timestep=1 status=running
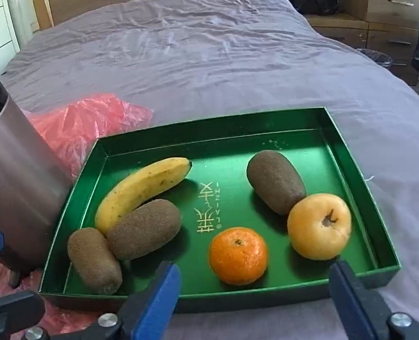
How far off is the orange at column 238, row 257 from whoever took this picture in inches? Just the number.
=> 7.5
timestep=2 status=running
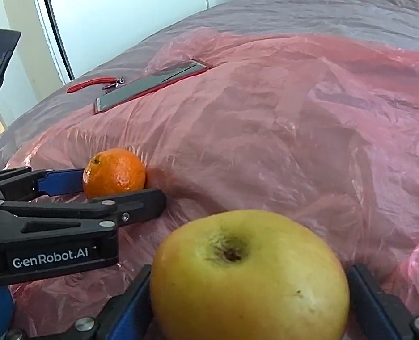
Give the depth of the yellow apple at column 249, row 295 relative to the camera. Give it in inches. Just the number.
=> 2.7
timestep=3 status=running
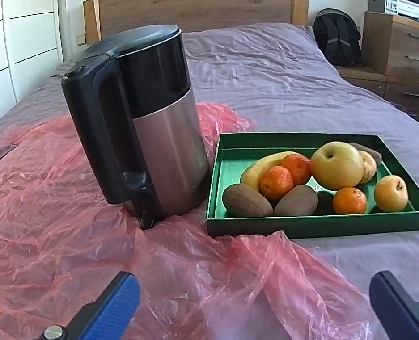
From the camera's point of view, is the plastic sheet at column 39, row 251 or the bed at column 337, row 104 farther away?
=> bed
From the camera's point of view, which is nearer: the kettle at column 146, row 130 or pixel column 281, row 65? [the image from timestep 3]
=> kettle at column 146, row 130
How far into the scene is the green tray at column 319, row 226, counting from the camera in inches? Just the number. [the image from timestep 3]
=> 11.6
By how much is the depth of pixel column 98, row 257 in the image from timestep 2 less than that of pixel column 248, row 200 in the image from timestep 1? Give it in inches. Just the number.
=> 6.2
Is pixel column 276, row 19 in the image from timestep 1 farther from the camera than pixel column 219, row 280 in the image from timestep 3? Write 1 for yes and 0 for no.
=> 1
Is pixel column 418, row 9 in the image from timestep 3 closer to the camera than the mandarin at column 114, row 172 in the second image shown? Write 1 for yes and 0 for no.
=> 0
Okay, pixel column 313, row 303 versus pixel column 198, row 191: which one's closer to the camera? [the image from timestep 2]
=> pixel column 313, row 303
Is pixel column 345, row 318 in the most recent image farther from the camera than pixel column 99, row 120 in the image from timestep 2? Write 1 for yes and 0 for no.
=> 0
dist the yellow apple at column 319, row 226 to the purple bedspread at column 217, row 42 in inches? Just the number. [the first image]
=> 24.4
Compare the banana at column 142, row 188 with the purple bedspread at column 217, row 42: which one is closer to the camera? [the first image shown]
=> banana
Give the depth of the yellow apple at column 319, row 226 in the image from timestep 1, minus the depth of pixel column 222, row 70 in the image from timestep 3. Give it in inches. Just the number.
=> -31.3
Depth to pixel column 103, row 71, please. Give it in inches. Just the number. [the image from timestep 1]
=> 26.1
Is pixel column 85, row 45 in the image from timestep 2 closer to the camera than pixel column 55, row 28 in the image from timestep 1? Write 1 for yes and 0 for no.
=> 1
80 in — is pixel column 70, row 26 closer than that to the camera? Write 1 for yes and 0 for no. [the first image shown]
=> 1
